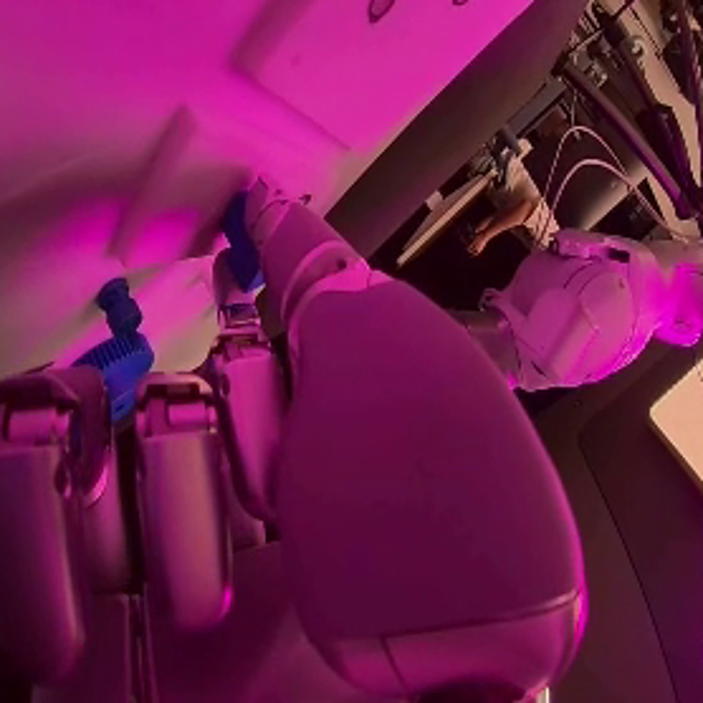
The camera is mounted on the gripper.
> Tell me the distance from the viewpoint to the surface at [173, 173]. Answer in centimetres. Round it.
9 centimetres
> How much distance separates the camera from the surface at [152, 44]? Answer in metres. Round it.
0.06 metres
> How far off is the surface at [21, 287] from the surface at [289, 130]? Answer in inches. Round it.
4 inches
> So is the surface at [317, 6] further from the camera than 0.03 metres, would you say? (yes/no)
yes
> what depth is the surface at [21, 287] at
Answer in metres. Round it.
0.07 metres
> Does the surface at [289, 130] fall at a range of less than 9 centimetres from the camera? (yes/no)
no
